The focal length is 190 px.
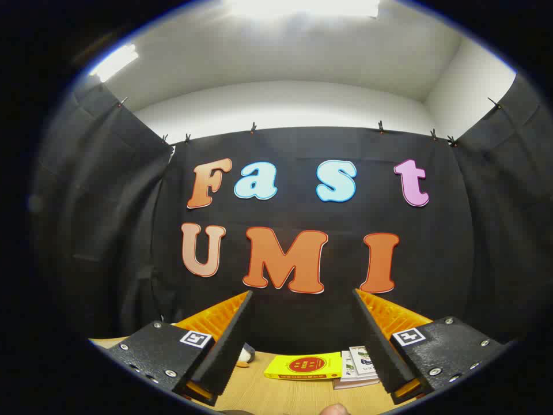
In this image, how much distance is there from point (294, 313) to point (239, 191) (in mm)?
729

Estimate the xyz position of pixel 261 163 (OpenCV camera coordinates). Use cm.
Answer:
(-8.5, -27.7, 101.3)

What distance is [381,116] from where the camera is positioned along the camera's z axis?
1667 mm

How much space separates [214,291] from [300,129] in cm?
113.1

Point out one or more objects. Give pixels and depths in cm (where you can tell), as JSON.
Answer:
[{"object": "flat yellow book", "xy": [303, 366]}, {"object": "wooden table", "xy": [285, 397]}, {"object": "black cloth wall", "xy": [302, 311], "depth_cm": 67.9}]

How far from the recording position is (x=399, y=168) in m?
0.786

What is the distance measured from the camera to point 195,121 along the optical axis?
6.302ft

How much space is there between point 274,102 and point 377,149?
153.9 cm

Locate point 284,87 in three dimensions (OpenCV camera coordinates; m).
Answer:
(0.031, -1.746, 1.938)

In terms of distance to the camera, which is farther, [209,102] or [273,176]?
[209,102]

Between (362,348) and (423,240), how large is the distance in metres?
0.601

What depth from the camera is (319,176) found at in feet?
2.898

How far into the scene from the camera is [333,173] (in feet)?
2.852

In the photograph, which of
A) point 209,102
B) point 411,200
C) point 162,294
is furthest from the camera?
point 209,102

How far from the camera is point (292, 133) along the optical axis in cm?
104.5

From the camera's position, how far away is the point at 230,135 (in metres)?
1.206

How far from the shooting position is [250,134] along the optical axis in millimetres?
1144

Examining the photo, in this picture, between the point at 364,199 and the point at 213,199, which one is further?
the point at 213,199
